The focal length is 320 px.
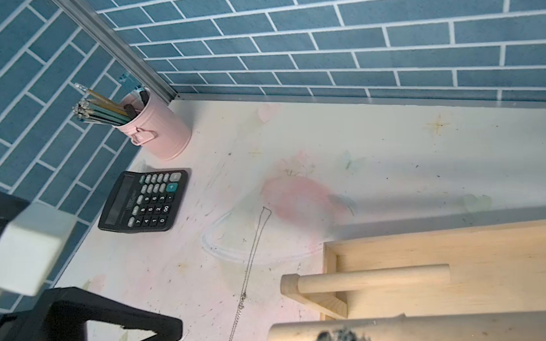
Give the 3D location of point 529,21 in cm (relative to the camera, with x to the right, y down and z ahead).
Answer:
(30.8, -16.9, 33.8)

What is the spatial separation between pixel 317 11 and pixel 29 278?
442 millimetres

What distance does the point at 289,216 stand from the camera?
0.526 m

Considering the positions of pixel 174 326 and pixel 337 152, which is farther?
pixel 337 152

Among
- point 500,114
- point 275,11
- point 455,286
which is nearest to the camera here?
point 455,286

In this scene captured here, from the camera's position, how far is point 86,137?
79.1 cm

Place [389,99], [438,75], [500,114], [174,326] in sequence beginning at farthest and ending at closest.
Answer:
[389,99] → [438,75] → [500,114] → [174,326]

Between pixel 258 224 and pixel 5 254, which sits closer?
pixel 5 254

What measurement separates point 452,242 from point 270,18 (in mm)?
418

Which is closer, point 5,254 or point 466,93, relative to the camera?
point 5,254

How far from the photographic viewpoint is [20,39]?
0.682 m

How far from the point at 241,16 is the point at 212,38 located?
0.106 meters

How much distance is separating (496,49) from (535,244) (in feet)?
0.789

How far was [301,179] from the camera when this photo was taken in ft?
1.802

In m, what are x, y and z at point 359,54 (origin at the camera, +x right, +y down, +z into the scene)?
(0.145, -0.178, 0.511)

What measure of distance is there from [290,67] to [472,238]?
16.53 inches

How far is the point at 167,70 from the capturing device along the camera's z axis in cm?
82.6

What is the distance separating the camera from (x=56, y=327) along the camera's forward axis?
0.697 ft

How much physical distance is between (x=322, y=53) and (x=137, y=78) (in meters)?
0.508

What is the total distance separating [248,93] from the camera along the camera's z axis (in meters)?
0.759

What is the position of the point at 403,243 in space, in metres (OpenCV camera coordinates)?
(0.166, 0.086, 0.389)

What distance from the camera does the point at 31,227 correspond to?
0.567 feet

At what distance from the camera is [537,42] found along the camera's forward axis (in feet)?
1.160
